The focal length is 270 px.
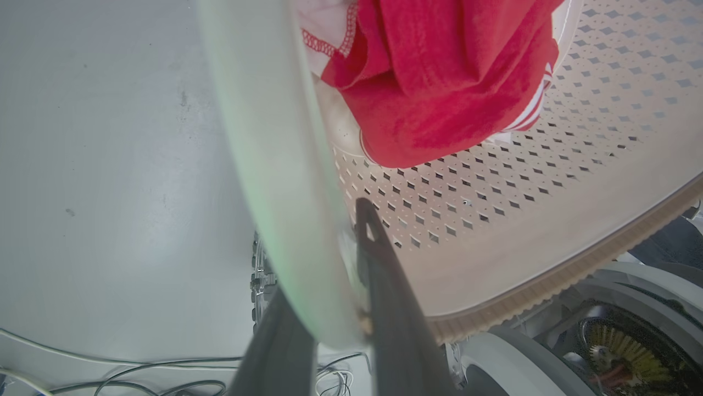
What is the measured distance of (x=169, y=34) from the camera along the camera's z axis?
1.111 ft

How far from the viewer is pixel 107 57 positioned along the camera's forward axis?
1.084 ft

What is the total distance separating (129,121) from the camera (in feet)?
1.200

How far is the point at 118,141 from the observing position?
0.373m

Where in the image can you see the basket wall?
[494, 219]

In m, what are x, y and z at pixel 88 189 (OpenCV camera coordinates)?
(-0.395, -0.001, 0.390)

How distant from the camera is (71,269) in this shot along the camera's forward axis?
16.89 inches

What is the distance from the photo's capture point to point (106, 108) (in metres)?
0.353

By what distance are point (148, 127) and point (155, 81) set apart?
0.212 ft

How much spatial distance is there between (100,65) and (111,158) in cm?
12.7

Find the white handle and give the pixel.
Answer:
[264,137]

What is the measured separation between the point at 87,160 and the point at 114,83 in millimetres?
122

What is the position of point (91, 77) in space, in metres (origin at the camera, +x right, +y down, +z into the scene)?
(-0.337, -0.147, 0.335)

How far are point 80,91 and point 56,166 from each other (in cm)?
12.2

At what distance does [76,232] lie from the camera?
1.349 feet

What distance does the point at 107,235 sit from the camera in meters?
0.422
